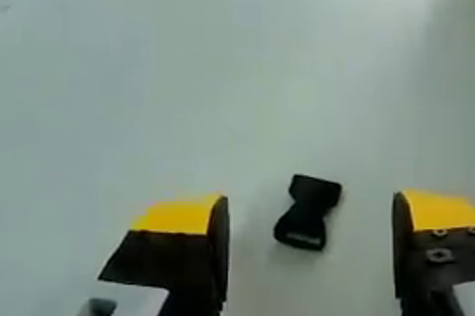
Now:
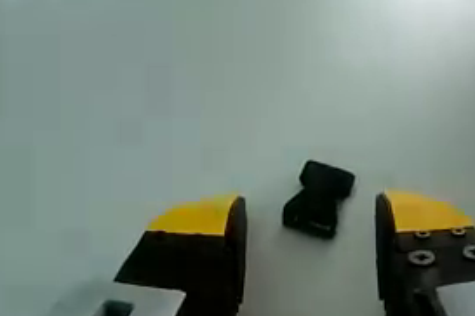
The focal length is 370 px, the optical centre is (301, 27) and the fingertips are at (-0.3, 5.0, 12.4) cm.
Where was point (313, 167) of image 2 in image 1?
[300, 181]
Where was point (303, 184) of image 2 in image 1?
[294, 198]
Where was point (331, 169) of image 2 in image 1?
[318, 181]
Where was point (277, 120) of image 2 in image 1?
[265, 123]
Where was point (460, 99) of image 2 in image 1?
[455, 73]
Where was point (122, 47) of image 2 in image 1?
[110, 61]
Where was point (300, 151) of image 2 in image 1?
[292, 160]
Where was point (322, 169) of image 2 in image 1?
[309, 182]
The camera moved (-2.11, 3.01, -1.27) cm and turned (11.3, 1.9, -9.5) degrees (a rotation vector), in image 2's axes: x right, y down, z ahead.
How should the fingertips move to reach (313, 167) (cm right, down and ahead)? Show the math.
Same point in image 1: (300, 181)
Lens distortion: significant, but it mostly cancels in the depth
Without the rotation = (300, 181) rotated by (-11.3, -1.9, 9.5) degrees = (252, 272)
Disparity in y = 272 − 167 = 105 px
Pixels from centre = 272 − 27 = 245 px
Depth = (focal length × move down − pixels from centre × move ahead) / disparity = (370 × 3.01 − 245 × (-1.27)) / 105 = (1113.7 − (-311.15)) / 105 = 1424.85 / 105 = 13.6 cm
Right of the camera ≈ 0.5 cm
Down from the camera ≈ 5.4 cm
Offset = (right, down, depth) − fingertips = (0.5, 5.4, 13.6) − (-0.3, 5.0, 12.4) = (0.8, 0.4, 1.2) cm
Between the fingers? maybe
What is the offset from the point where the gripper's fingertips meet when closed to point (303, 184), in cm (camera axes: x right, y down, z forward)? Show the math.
Same point in image 1: (294, 198)
Lens distortion: significant, but it mostly cancels in the depth
Without the rotation = (294, 198) rotated by (-11.3, -1.9, 9.5) degrees = (242, 292)
Disparity in y = 292 − 184 = 108 px
Pixels from centre = 292 − 27 = 265 px
Depth = (focal length × move down − pixels from centre × move ahead) / disparity = (370 × 3.01 − 265 × (-1.27)) / 108 = (1113.7 − (-336.55)) / 108 = 1450.25 / 108 = 13.4 cm
Right of the camera ≈ 0.1 cm
Down from the camera ≈ 6.1 cm
Offset = (right, down, depth) − fingertips = (0.1, 6.1, 13.4) − (-0.3, 5.0, 12.4) = (0.4, 1.1, 1.0) cm
Between the fingers? maybe
